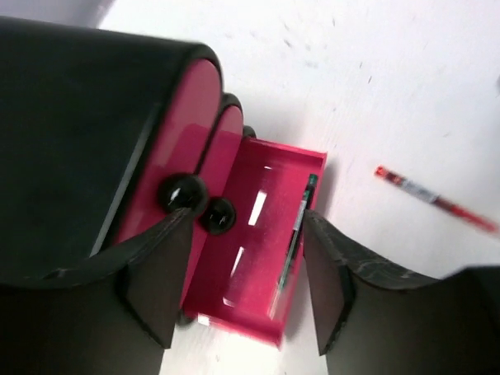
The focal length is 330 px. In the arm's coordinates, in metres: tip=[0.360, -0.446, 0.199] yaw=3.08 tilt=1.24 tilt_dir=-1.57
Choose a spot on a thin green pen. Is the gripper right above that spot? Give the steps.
Thin green pen: pixel (295, 227)
Where the gripper would land: (288, 258)
Gap right in the picture: about 0.009 m
Gap up in the picture: about 0.029 m
Picture right, in the arm's axes = (cos(yaw), sin(yaw)) = (cos(3.08), sin(3.08)) = (-0.998, 0.062)
Picture up, in the arm's axes = (-sin(yaw), cos(yaw)) = (-0.062, -0.998)
Move = gap right * picture right + gap up * picture up = 0.009 * (-0.998, 0.062) + 0.029 * (-0.062, -0.998) = (-0.011, -0.028) m
Target = tip + move = (0.360, -0.446) + (-0.011, -0.028) = (0.349, -0.474) m
Distance to move = sqrt((-0.011)^2 + (-0.028)^2) = 0.030 m
Lined up (within 0.02 m)? 0.030 >= 0.02, so no
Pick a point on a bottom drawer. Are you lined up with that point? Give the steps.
Bottom drawer: pixel (247, 251)
Where the gripper would land: (288, 258)
Gap right in the picture: about -0.038 m
Gap up in the picture: about 0.007 m
Picture right, in the arm's axes = (cos(yaw), sin(yaw)) = (cos(3.08), sin(3.08)) = (-0.998, 0.062)
Picture up, in the arm's axes = (-sin(yaw), cos(yaw)) = (-0.062, -0.998)
Move = gap right * picture right + gap up * picture up = -0.038 * (-0.998, 0.062) + 0.007 * (-0.062, -0.998) = (0.037, -0.009) m
Target = tip + move = (0.360, -0.446) + (0.037, -0.009) = (0.397, -0.455) m
Distance to move = sqrt(0.037^2 + (-0.009)^2) = 0.038 m
Lined up (within 0.02 m)? 0.038 >= 0.02, so no
